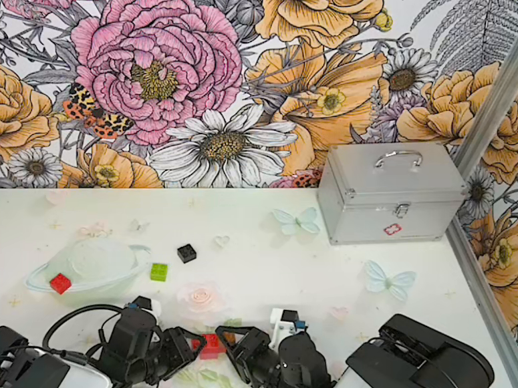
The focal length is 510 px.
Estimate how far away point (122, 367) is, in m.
0.759
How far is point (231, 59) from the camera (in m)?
1.003
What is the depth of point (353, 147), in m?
1.171
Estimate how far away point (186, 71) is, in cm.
102.8
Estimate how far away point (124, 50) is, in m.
0.990
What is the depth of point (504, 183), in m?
1.070
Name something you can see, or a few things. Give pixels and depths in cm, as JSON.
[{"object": "small red lego brick", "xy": [60, 282], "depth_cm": 106.6}, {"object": "silver metal case", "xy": [390, 192], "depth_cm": 105.3}]
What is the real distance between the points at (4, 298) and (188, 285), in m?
0.384
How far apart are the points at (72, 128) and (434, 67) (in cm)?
76.9
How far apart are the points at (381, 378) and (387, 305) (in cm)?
52.5
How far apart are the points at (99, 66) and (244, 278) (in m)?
0.527
